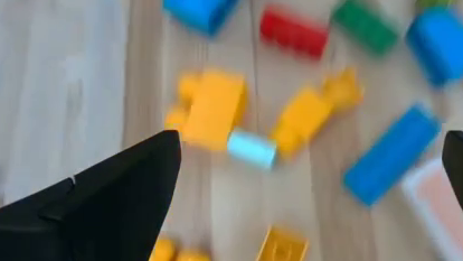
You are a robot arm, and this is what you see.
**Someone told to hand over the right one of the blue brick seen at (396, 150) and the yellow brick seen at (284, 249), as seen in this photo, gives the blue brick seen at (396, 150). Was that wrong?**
no

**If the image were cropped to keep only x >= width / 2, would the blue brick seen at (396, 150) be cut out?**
no

